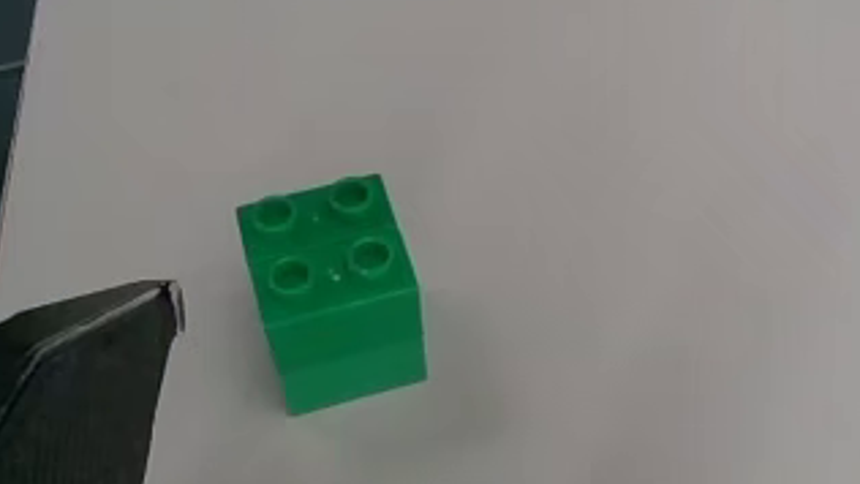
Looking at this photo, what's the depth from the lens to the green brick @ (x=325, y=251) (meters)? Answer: It's roughly 0.195 meters from the lens.
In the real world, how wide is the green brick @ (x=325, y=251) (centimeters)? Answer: roughly 2.8 centimeters
